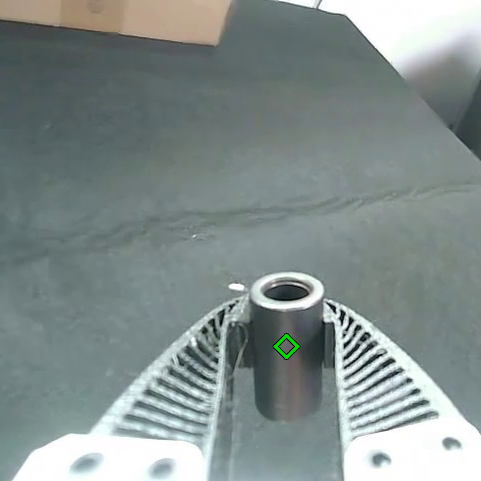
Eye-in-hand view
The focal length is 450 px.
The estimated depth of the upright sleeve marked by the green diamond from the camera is 5 in.
